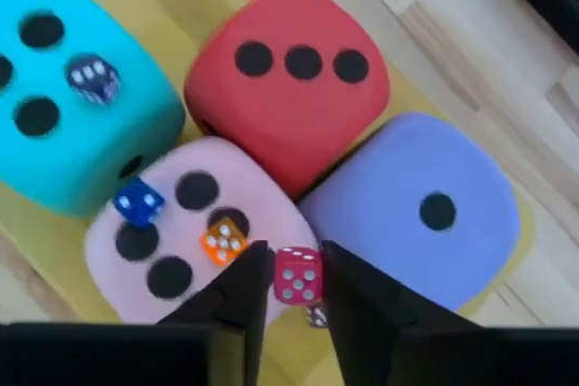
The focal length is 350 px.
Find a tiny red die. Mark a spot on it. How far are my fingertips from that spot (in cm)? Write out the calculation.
Where the fingertips would meet: at (298, 255), depth ~ 10.9 cm
Tiny red die: at (295, 276), depth ~ 9.8 cm
Ahead = object depth - fingertip depth = 9.8 - 10.9 = -1.1 cm
Right of the fingertips ~ -0.2 cm
Down from the fingertips ~ 0.4 cm
Straight-line distance = sqrt(ahead**2 + right**2 + down**2) = sqrt((-1.1)**2 + (-0.2)**2 + 0.4**2) = 1.2 cm
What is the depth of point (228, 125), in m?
0.154
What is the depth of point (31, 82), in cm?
13.7
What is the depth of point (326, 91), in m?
0.153
